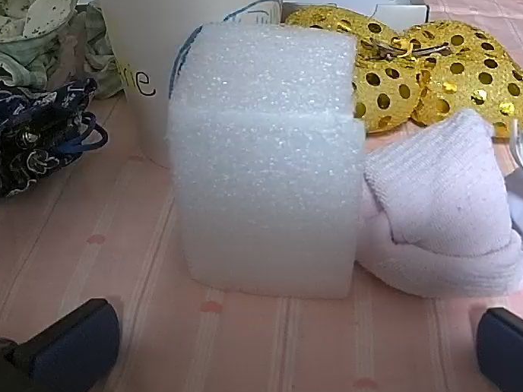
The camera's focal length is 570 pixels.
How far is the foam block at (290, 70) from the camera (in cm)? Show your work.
Physical span ~ 4.4 cm
Endpoints: (184, 62), (353, 75)
Apparent span = sqrt((353 - 184)**2 + (75 - 62)**2) = 169 px
Depth = focal length * physical span / apparent span = 570 * 4.4 / 169 = 14.8 cm
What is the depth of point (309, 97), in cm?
13.3
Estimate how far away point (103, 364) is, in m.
0.126
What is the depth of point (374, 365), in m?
0.144
